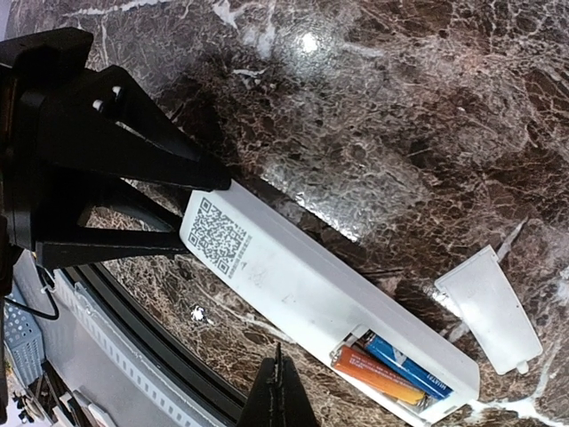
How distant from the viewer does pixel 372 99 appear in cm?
10.3

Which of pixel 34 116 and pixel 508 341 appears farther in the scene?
pixel 508 341

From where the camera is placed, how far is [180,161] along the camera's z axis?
111mm

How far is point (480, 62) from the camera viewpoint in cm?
8.1

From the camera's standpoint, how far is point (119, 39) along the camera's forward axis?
0.513 feet

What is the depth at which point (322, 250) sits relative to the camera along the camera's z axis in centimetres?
12.0

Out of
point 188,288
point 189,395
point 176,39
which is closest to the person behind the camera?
point 176,39

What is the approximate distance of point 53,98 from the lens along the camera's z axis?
0.238 feet

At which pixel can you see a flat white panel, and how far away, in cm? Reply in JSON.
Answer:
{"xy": [487, 307], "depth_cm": 9.8}

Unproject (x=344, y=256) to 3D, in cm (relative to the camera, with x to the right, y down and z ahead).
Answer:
(2.9, 1.8, 12.4)

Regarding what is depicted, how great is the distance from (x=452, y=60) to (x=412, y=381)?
12.2cm

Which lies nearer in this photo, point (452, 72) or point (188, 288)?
point (452, 72)

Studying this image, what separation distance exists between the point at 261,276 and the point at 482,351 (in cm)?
10.4

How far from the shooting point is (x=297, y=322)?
0.117 m

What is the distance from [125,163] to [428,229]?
0.370 feet

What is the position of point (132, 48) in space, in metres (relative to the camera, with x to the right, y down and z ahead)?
(-0.087, -0.101, 0.152)

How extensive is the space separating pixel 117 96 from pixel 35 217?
0.061 meters

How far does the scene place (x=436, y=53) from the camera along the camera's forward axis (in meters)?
0.087
